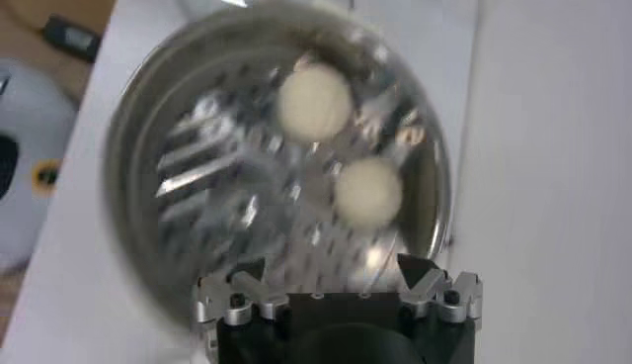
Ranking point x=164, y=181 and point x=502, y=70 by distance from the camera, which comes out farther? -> point x=502, y=70
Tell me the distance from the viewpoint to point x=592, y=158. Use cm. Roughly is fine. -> 41cm
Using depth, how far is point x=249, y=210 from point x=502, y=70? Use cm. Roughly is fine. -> 53cm
